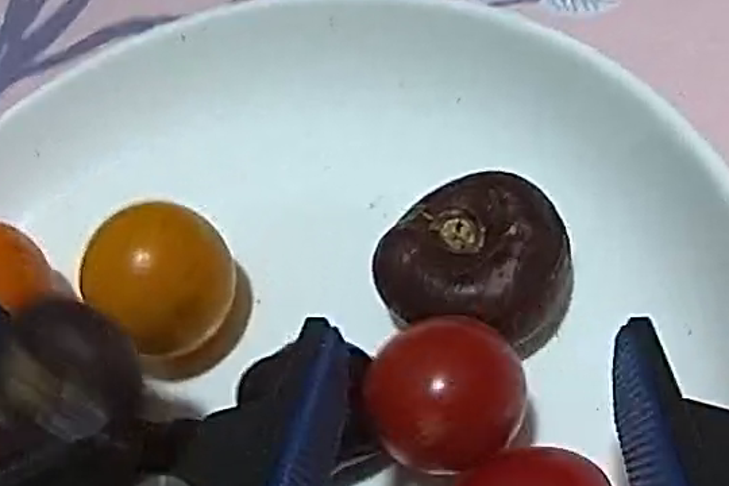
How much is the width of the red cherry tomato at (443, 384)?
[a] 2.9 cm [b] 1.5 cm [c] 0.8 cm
[a] 2.9 cm

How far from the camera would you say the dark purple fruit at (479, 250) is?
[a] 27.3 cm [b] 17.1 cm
[b] 17.1 cm

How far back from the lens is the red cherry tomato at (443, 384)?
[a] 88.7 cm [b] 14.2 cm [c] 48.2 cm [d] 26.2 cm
[b] 14.2 cm

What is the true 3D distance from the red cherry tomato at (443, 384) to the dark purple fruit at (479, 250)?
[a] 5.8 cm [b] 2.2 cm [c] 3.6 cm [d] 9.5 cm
[c] 3.6 cm

